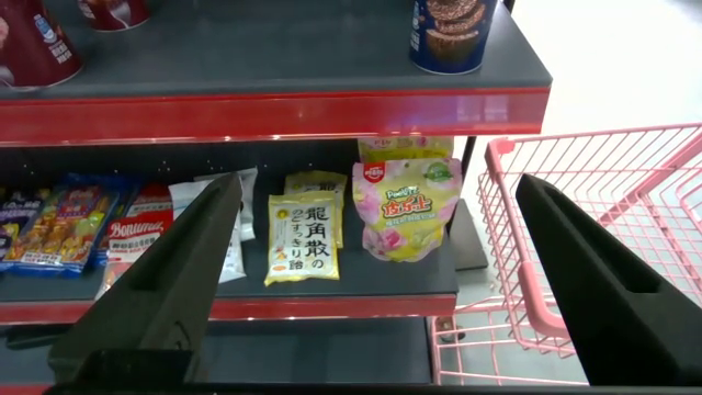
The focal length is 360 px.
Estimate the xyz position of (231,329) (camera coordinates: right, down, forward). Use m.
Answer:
(-0.333, 0.369, 0.999)

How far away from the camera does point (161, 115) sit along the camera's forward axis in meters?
0.305

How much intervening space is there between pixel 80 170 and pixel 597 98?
6.566 ft

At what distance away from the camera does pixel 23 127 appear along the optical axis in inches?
12.05

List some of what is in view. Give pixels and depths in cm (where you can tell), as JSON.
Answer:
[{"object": "pink wire cart", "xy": [533, 294]}, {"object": "yellow bag", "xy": [304, 236], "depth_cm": 69.6}]

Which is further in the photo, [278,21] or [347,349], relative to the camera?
[347,349]

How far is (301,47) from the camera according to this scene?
0.350 m

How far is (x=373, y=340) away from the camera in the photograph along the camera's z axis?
0.979 metres

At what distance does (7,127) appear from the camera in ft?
1.001

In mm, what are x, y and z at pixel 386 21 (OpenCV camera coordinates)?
(38, -192, 388)

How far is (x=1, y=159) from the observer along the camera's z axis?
778mm

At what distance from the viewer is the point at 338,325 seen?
1.005m

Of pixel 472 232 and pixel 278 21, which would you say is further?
pixel 472 232

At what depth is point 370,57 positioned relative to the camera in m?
0.332

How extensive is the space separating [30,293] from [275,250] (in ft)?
1.467

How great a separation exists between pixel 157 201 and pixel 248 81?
0.539 m

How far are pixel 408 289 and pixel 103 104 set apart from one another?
0.541 metres

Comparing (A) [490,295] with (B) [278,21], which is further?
(A) [490,295]
